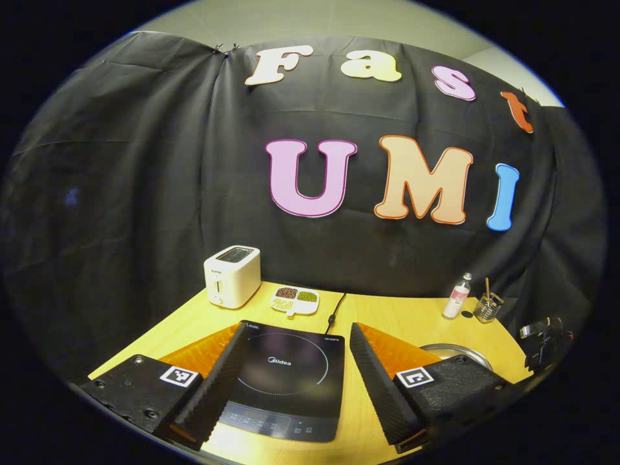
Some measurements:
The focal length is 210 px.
Operator: From where the camera stands, is the white toaster or pixel column 249, row 109 closer? Don't guess: give "None" if it isn't shown.
Robot: The white toaster
Operator: Find a divided snack dish. Give the pixel, then the depth in cm. Don't guess: give "None" if it isn't shown.
Robot: column 294, row 301, 61.9 centimeters
Operator: please estimate depth for the cooktop
Don't guess: give "None" if it isn't shown.
Robot: 28.8 centimeters
Operator: What depth would a depth sensor at the camera report for pixel column 365, row 236?
Robot: 65.2 centimeters
